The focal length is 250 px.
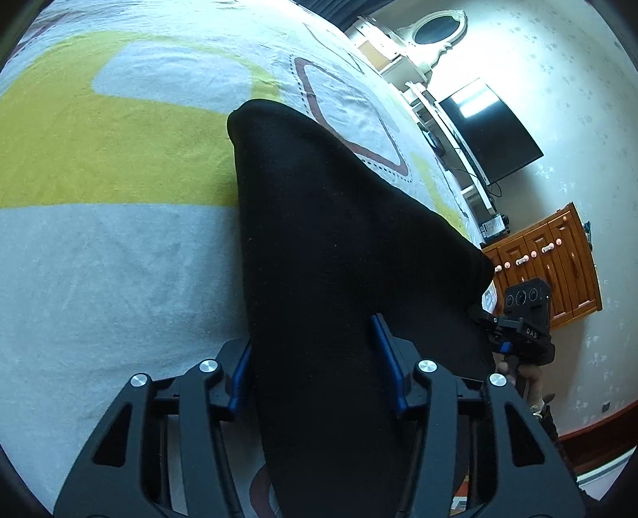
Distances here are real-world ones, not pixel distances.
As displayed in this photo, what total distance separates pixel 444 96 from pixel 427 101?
253 mm

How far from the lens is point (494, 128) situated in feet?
4.069

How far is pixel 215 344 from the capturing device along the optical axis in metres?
0.091

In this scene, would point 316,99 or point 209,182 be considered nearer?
point 209,182

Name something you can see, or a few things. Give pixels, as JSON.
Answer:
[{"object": "folded black fabric pants", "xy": [340, 239]}]

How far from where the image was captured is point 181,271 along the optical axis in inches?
3.63

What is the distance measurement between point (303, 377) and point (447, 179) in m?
0.717

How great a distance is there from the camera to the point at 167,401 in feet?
0.185

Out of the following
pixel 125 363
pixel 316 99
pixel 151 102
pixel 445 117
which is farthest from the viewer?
pixel 445 117

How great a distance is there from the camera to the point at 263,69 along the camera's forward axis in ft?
0.615

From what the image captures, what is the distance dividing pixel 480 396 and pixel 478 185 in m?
1.604

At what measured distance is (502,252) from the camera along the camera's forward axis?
3.766 ft

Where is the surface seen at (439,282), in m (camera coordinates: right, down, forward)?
(0.095, 0.018, 0.180)

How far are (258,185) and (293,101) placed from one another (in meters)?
0.150

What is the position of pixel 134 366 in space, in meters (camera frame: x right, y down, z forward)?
(-0.067, 0.039, 0.065)

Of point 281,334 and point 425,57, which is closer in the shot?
point 281,334

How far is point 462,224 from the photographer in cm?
50.4

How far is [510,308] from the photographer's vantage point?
0.851ft
